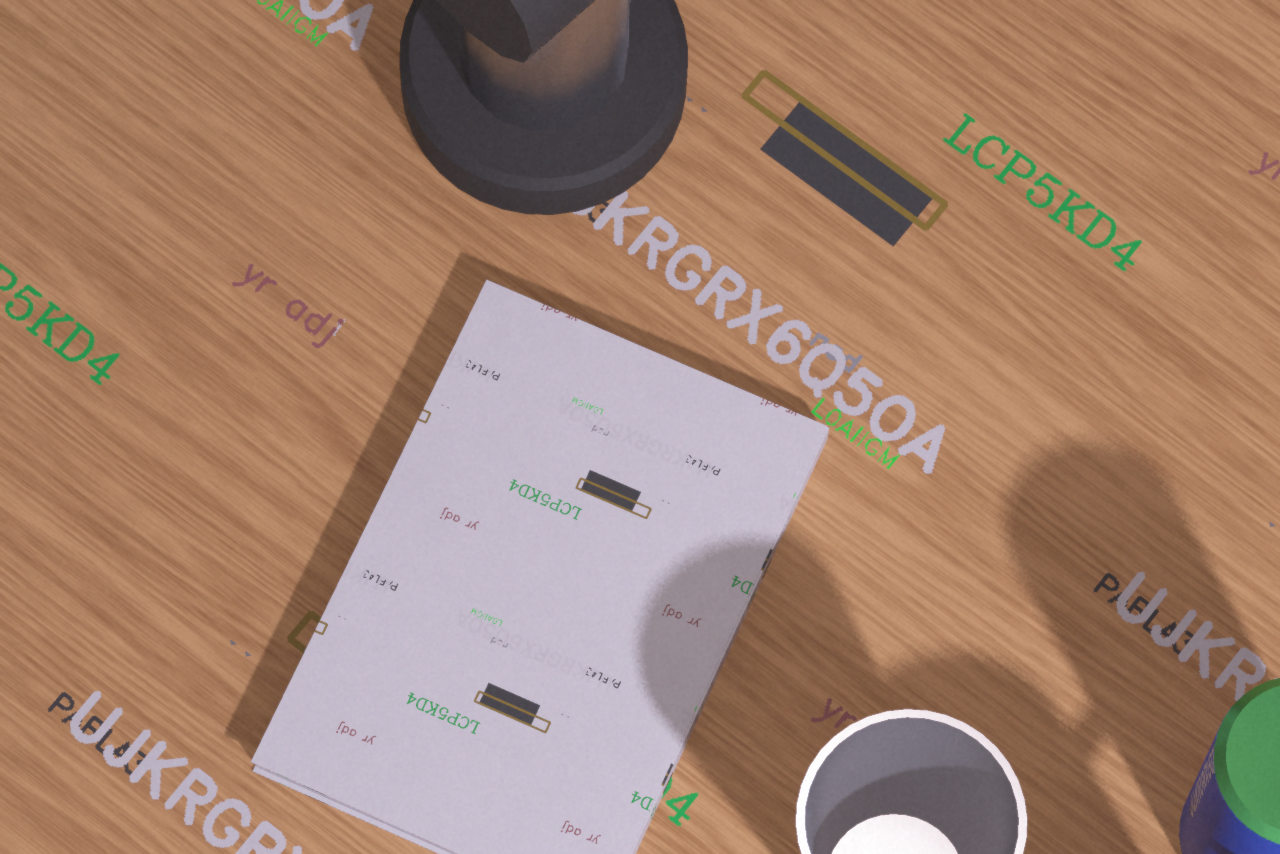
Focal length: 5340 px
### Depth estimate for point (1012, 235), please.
roughly 7 feet

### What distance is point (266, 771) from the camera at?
roughly 7 feet

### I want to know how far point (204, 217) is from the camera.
roughly 7 feet

